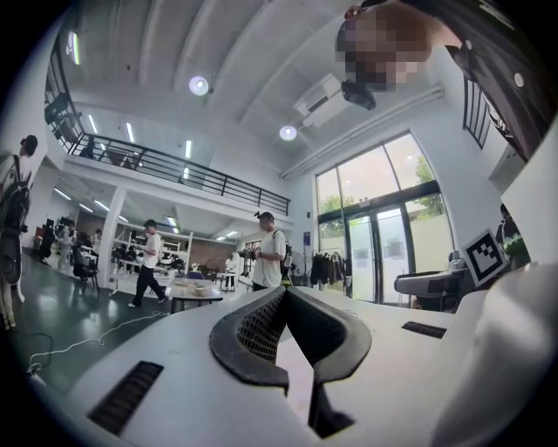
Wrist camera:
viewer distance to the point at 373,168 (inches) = 122.7
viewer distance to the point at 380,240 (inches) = 106.5
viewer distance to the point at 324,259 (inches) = 129.2
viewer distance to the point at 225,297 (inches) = 144.4
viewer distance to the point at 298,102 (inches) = 112.1
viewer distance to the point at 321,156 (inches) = 160.0
